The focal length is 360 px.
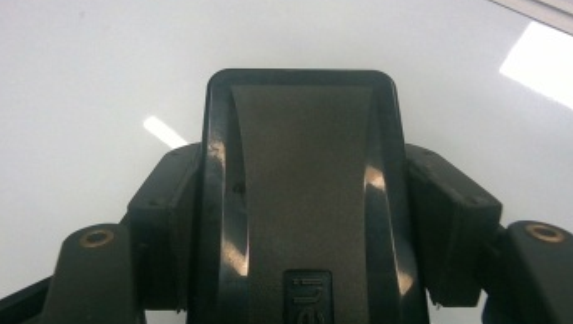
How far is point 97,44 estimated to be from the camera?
167 millimetres

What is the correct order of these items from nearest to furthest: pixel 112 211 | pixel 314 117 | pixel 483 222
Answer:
pixel 483 222
pixel 314 117
pixel 112 211

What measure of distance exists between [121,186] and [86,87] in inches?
2.08

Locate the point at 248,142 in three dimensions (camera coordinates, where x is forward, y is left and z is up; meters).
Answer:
(0.090, 0.010, 0.005)

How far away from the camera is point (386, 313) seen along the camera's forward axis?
7.3cm

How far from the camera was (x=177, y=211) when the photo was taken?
0.238 ft

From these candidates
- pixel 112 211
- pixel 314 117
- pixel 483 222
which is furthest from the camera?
pixel 112 211

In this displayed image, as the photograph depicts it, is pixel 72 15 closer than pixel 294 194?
No

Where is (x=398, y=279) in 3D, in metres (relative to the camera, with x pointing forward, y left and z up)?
(0.076, -0.024, -0.025)

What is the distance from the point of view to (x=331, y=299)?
7.4 cm

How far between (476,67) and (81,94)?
175 mm

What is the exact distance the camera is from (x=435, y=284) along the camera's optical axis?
79mm

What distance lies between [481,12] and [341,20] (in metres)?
0.068

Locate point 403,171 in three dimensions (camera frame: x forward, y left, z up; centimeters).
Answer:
(8.9, -2.8, -0.2)

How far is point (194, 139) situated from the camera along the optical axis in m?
0.146

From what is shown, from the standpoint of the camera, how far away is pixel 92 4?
180 mm

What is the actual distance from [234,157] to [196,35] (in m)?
0.107

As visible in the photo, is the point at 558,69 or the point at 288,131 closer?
the point at 288,131

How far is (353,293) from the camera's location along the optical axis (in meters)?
0.075

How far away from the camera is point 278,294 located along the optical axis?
2.92 inches

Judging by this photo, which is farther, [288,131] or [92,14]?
[92,14]

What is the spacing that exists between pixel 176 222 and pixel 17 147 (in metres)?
0.115

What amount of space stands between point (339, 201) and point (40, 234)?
0.113m
